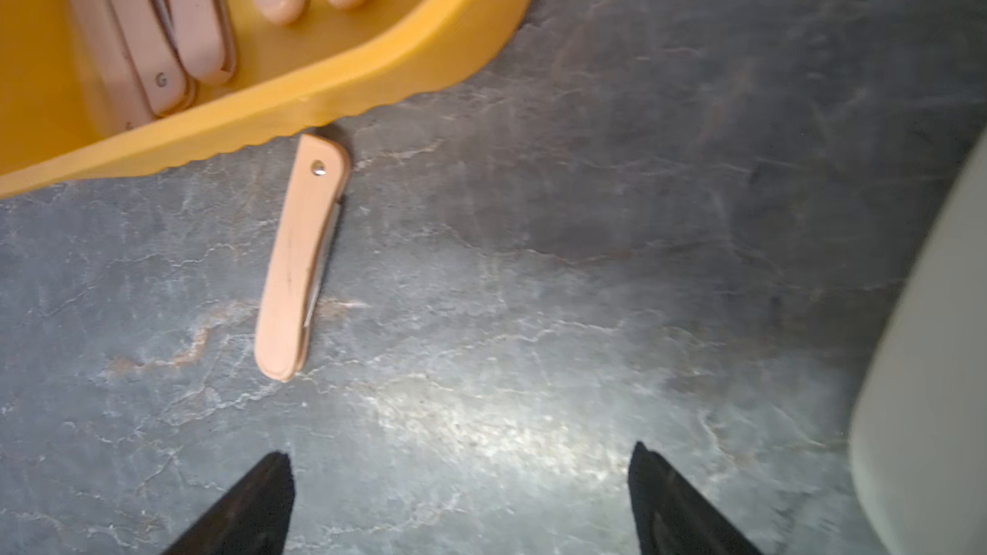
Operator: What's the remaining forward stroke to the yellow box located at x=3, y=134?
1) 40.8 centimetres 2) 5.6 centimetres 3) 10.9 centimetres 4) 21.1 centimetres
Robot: 3) 10.9 centimetres
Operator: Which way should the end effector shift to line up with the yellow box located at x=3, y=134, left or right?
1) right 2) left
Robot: 2) left
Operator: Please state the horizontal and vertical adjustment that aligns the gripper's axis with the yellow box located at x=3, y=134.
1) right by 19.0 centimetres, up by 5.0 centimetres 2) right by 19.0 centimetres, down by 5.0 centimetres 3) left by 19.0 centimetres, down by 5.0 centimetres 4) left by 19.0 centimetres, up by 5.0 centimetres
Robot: 4) left by 19.0 centimetres, up by 5.0 centimetres
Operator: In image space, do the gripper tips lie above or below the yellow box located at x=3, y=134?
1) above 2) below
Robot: 2) below
